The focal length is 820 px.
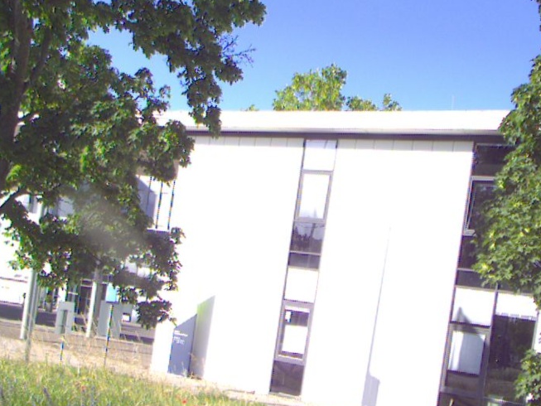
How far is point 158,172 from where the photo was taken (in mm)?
14638

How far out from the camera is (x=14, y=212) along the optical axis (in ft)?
50.0

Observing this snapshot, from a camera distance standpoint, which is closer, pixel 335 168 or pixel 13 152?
pixel 13 152

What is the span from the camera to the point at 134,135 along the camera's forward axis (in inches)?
509

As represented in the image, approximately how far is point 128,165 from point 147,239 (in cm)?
152

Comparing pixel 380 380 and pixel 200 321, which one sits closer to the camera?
pixel 380 380

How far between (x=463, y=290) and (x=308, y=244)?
29.8 feet

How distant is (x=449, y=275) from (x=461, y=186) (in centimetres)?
233

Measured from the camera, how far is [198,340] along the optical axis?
2621 cm

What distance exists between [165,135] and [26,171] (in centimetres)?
421

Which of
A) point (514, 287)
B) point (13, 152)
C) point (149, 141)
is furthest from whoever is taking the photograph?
point (13, 152)

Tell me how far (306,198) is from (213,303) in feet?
14.8

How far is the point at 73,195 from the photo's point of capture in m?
15.8

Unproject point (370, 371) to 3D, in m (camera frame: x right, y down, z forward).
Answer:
(2.86, 4.58, 22.74)

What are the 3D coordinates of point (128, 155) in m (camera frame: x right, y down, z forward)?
(-2.44, -0.76, 14.53)

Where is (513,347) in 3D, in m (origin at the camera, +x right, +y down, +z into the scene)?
(8.37, 4.76, 27.56)

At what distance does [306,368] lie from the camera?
936 inches

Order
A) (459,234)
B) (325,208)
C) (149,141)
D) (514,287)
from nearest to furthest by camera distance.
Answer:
(514,287) < (149,141) < (459,234) < (325,208)

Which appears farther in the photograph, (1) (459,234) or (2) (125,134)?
(1) (459,234)

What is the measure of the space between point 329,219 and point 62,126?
38.8 feet

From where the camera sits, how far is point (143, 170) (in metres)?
14.5

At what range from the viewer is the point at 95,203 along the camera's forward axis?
59.9 ft

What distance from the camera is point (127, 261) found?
14710 mm
